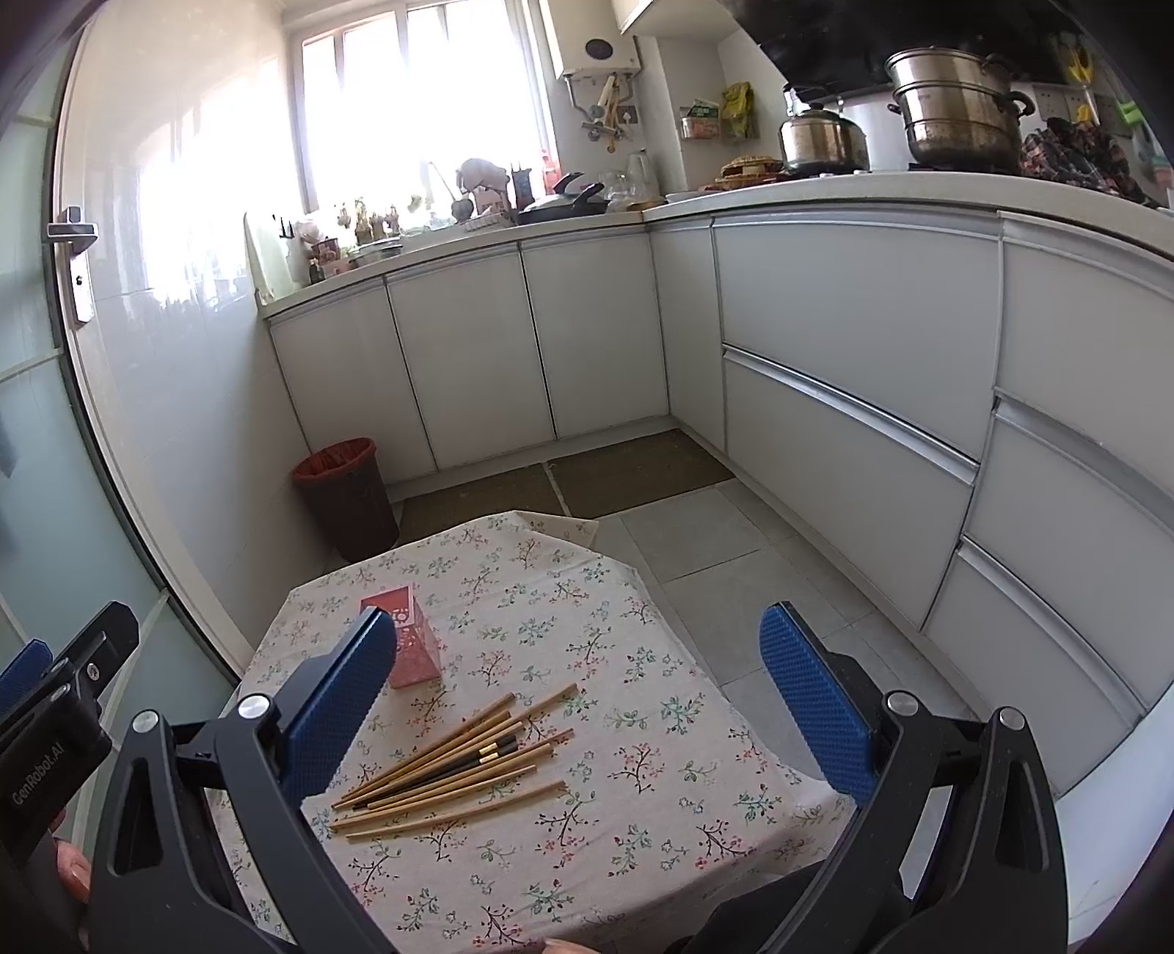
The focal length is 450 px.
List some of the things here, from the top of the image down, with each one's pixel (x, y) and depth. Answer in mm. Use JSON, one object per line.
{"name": "stainless steel pressure cooker", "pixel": [816, 141], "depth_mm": 703}
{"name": "black frying pan", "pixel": [559, 206], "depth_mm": 1254}
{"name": "brown floor mat", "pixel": [613, 478], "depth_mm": 1391}
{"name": "dark red trash can", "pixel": [341, 485], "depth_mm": 1082}
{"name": "brown floor mat", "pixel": [529, 488], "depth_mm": 1420}
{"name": "pink box", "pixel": [417, 660], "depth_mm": 484}
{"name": "wooden chopstick", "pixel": [543, 748], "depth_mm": 402}
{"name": "wooden chopstick", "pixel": [454, 750], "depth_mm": 410}

